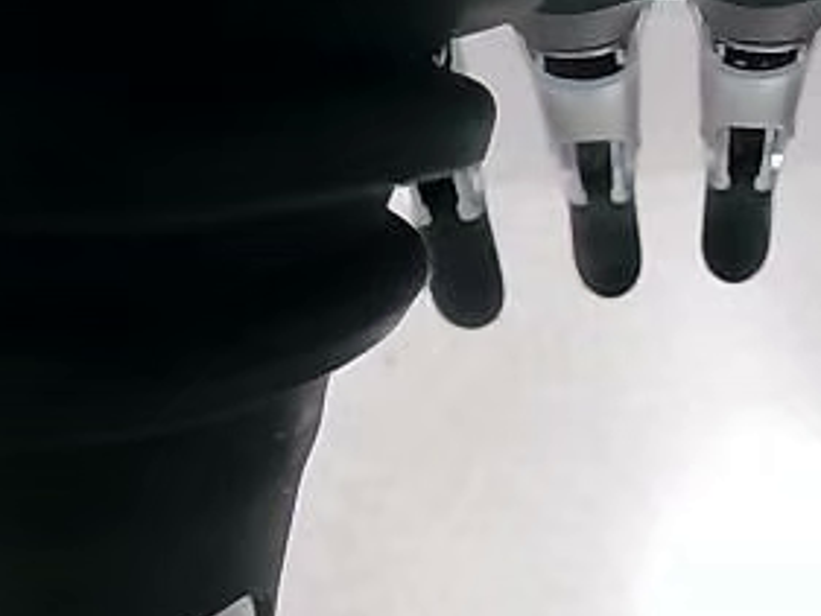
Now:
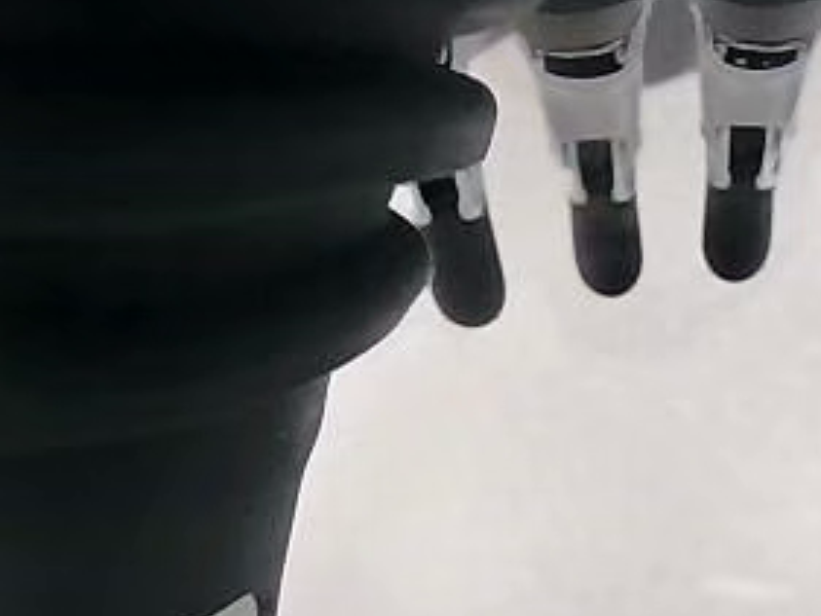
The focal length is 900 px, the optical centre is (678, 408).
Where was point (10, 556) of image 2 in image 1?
on the gripper
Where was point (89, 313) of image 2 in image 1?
on the gripper
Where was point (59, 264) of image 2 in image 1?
on the gripper
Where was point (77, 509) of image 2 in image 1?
on the gripper
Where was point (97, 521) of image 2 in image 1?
on the gripper
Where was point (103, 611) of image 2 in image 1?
on the gripper
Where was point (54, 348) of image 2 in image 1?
on the gripper
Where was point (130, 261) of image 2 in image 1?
on the gripper
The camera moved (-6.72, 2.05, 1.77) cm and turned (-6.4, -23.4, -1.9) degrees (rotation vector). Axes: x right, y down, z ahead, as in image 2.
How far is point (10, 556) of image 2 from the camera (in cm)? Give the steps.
In image 1: it moves with the camera, so can't triangulate
Estimated depth ≈ 5.4 cm
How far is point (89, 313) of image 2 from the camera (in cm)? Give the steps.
In image 1: it moves with the camera, so can't triangulate
Estimated depth ≈ 5.0 cm
